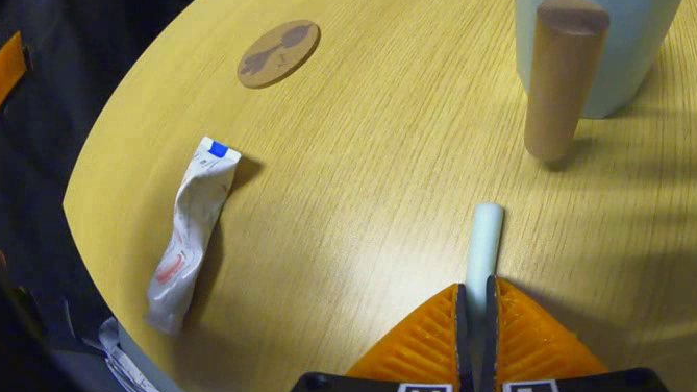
- range to the spot at (516, 303): 11.3 cm
- the spot at (264, 154) / the spot at (632, 348) distance: 25.8 cm
- the spot at (632, 348) camera distance: 9.9 cm
- depth reading for the spot at (451, 126): 17.9 cm
- the spot at (323, 82) distance to camera: 23.7 cm
- distance camera to the spot at (264, 154): 23.6 cm
